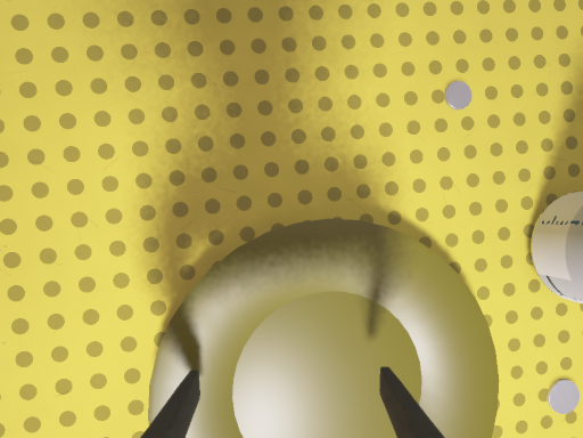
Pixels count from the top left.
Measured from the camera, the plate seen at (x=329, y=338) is 0.191 m away.
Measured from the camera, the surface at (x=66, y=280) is 0.178 m away.
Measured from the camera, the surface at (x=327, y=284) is 0.189 m away.
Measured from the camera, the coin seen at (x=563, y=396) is 0.212 m away.
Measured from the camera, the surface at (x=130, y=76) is 0.181 m away.
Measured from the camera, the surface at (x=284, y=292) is 0.185 m away.
